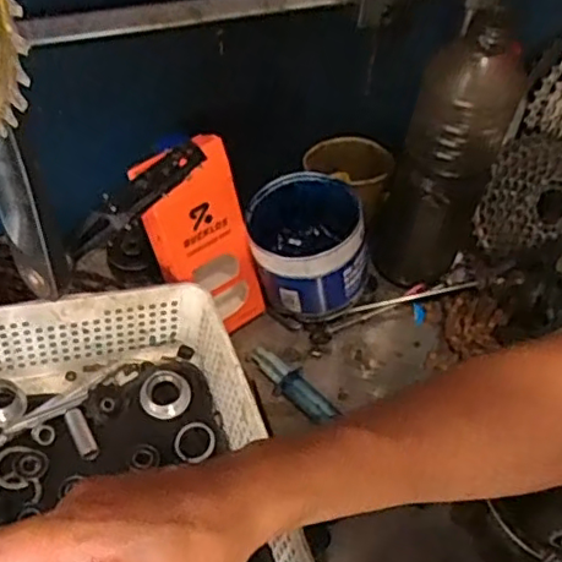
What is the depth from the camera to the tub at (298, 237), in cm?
66.7
